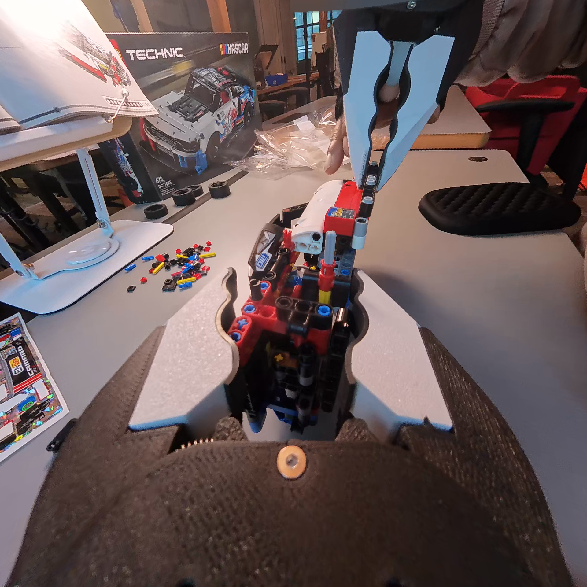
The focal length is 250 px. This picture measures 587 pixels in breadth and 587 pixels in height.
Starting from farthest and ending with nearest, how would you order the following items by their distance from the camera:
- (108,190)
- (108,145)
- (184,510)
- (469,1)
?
(108,190), (108,145), (469,1), (184,510)

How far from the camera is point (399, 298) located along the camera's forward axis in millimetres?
258

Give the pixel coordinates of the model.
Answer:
(304,286)

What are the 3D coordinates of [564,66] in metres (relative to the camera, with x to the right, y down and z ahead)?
(0.292, -0.245, 0.265)

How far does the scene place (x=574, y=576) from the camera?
115 mm

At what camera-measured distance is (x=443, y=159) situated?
558 millimetres

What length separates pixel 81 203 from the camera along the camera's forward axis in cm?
181.6

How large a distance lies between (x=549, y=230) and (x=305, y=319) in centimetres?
40.7

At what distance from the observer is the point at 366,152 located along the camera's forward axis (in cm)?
17.6

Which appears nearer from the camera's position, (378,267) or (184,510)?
(184,510)

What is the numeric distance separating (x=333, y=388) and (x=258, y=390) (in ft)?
0.118

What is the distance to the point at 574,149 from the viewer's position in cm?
82.7

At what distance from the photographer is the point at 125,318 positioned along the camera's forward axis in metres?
0.278

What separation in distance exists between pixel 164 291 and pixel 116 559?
0.303m

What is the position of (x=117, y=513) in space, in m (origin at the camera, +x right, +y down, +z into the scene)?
(-0.031, 0.039, 0.043)

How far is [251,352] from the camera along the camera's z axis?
10.4cm

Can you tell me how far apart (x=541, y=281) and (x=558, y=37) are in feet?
0.762

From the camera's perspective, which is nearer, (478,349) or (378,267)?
(478,349)
